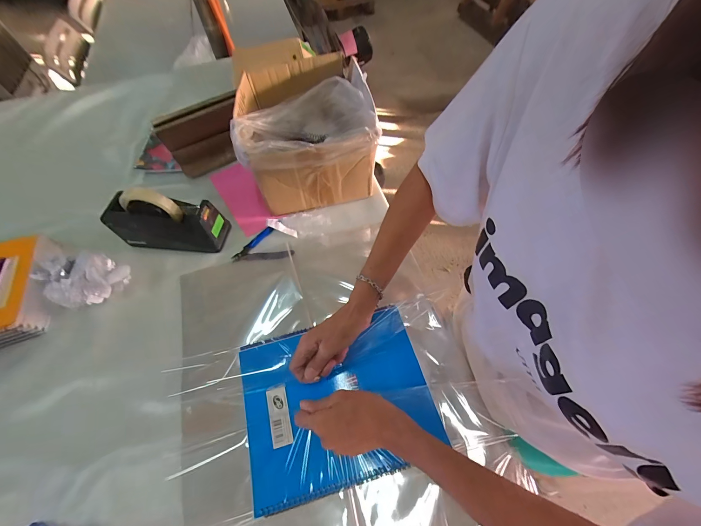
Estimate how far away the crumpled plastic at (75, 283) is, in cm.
53.3
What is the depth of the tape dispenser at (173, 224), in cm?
57.7
